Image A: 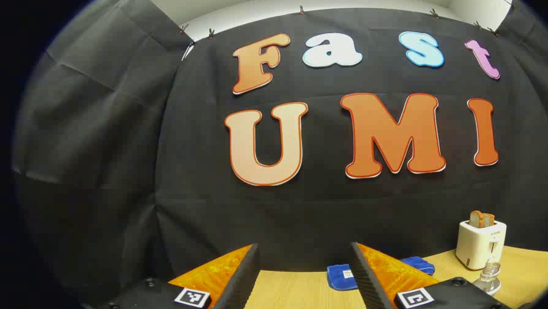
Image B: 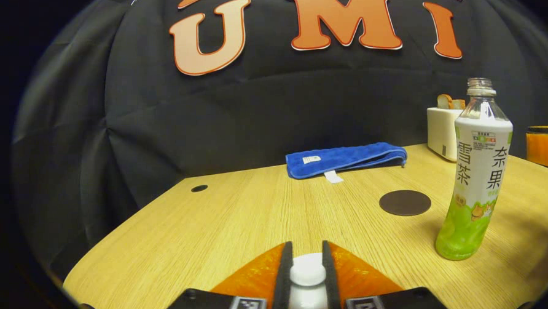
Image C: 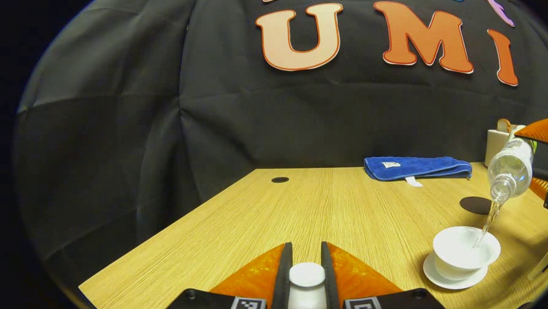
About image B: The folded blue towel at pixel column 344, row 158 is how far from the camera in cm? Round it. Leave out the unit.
53
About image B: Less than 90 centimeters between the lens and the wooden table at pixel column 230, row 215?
Yes
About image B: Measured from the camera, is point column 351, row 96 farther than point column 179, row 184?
No
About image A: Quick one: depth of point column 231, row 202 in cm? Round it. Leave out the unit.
68
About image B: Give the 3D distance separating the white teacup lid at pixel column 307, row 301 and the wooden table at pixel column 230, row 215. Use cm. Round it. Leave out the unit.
33
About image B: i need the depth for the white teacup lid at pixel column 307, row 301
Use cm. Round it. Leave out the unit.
8
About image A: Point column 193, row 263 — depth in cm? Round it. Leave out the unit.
65
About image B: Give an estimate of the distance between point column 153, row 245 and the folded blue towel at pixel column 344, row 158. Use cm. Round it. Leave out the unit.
53
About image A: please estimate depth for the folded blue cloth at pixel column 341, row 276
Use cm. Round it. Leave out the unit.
49
